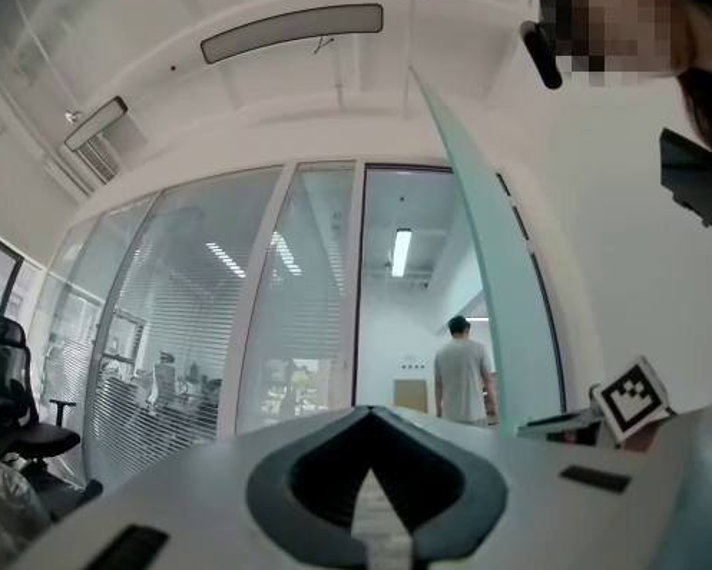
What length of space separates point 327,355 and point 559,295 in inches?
43.78

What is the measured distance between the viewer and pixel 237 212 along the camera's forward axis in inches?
46.67

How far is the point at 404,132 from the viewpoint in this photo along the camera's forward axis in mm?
1434

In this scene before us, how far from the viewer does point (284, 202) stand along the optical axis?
3.813 ft

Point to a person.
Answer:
(462, 371)

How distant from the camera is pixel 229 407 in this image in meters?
0.69

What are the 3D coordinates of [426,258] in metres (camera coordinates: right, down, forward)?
(1.439, -0.561, 4.299)

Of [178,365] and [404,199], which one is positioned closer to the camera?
[178,365]

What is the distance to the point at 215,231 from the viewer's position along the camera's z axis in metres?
1.14

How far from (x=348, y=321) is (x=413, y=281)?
4.39 metres

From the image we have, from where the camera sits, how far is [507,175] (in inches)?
46.65

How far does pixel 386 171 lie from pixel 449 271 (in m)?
2.76

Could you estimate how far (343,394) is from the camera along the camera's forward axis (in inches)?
28.11

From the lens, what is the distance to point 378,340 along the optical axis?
4.43m

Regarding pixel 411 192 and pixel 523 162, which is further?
pixel 411 192

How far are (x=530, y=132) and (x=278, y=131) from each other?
2.01 m

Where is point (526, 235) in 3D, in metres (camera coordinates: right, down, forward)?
(0.924, -0.288, 0.972)

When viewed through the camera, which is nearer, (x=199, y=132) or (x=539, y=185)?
(x=539, y=185)
